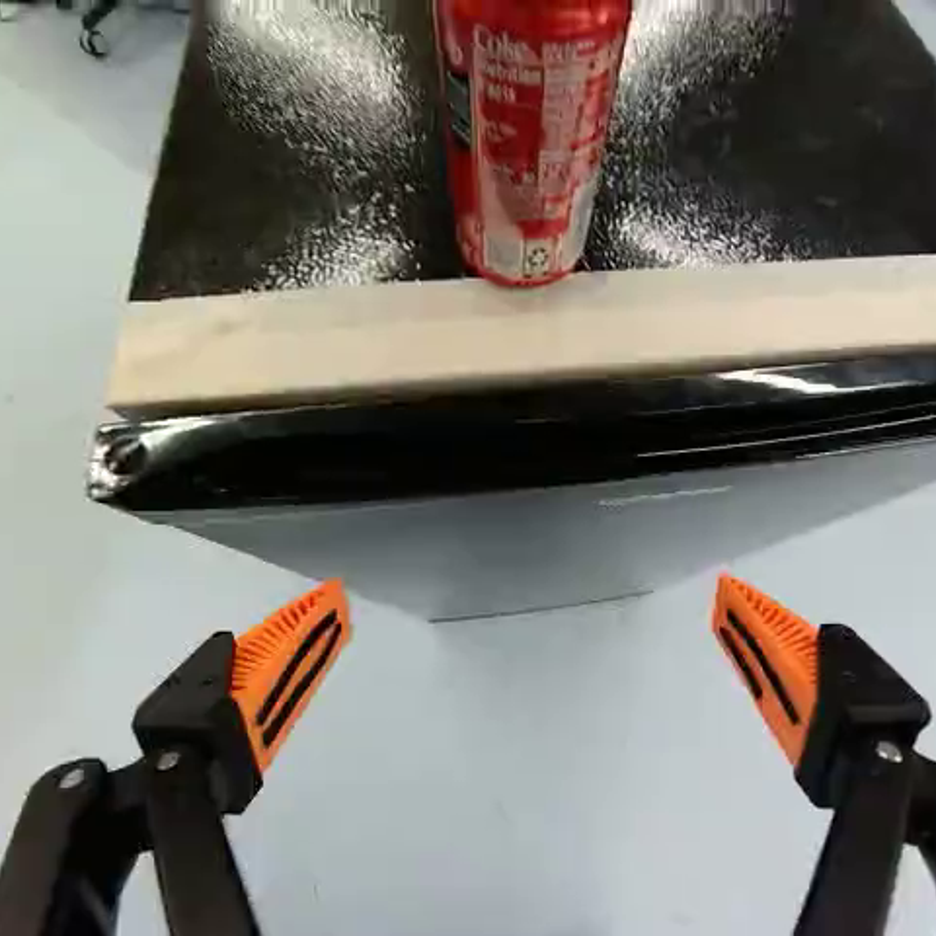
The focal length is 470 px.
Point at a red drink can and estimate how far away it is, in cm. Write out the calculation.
Position in the image: (531, 147)
Opposite edges: (447, 143), (603, 143)
Span in the image = 603 - 447 = 156 px
Real span ≈ 5.5 cm
Depth = focal length * real span / span in the image = 470 * 5.5 / 156 = 16.6 cm
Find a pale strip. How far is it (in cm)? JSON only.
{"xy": [708, 318], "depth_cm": 20.7}
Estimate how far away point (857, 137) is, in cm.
25.9
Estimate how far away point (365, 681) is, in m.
0.867
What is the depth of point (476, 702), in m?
0.869
